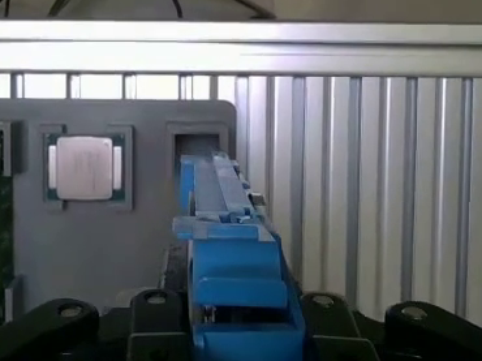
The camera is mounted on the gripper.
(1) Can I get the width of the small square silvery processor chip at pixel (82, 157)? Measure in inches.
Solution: Probably around 1.5 in.
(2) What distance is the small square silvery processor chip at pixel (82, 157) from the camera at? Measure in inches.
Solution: Roughly 13.4 in from the viewpoint.
